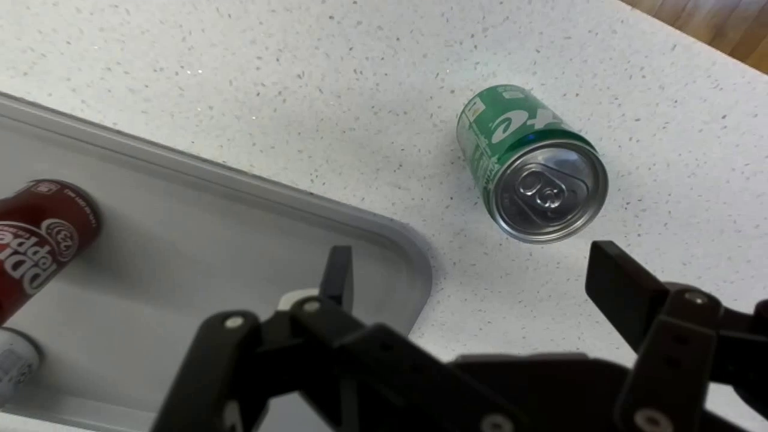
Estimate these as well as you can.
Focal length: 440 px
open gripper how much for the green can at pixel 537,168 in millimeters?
~51 mm
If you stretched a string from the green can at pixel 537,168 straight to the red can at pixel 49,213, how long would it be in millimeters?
~290 mm
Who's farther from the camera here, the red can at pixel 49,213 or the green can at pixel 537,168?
the red can
